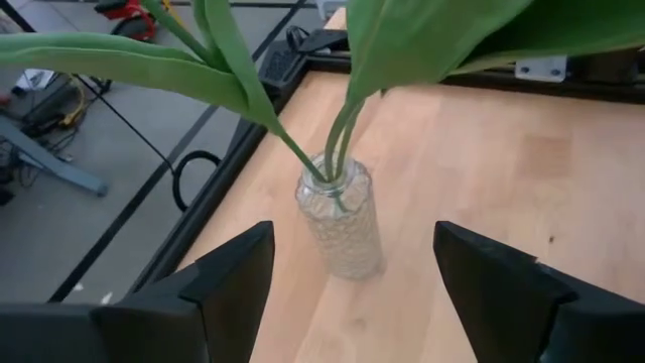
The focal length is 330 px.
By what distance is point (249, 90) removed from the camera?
0.459 ft

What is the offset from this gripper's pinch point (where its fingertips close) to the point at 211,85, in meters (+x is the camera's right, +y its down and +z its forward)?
(-0.056, -0.059, 0.020)

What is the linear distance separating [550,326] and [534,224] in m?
0.278

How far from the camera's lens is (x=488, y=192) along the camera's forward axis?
322 mm

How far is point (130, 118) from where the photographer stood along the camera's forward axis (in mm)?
2044

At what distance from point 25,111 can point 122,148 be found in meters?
0.850

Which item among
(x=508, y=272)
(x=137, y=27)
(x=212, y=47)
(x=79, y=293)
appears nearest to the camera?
(x=508, y=272)

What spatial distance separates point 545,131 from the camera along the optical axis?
1.147ft

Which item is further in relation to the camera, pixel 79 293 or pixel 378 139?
pixel 79 293

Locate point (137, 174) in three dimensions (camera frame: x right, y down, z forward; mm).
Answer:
(-995, -51, 1719)

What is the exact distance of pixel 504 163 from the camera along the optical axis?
0.337m

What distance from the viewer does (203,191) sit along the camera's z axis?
1.233ft

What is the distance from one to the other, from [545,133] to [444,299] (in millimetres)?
218

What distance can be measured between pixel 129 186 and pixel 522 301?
1.926 metres

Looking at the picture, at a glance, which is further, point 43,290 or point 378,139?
point 43,290

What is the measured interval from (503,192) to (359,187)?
7.12 inches

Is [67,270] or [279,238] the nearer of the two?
[279,238]

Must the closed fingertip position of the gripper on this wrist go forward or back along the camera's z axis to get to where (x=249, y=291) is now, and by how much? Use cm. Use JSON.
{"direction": "back", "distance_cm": 2.8}

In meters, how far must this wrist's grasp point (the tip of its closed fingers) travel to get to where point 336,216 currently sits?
0.110

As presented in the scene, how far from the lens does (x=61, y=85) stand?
87.95 inches

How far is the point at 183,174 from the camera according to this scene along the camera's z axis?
1.573 m

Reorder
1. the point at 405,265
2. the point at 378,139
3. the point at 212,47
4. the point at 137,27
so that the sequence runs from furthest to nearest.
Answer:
the point at 137,27
the point at 378,139
the point at 405,265
the point at 212,47

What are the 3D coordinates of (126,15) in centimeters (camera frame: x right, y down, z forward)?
(-153.0, -129.9, 248.4)

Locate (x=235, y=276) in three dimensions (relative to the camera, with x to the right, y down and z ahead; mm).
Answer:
(-20, 20, 72)

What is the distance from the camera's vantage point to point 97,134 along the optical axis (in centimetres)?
201.3

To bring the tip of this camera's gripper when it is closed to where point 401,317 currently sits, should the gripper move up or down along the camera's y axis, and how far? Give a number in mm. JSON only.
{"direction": "down", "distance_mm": 92}

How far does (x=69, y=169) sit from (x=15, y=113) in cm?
83.6
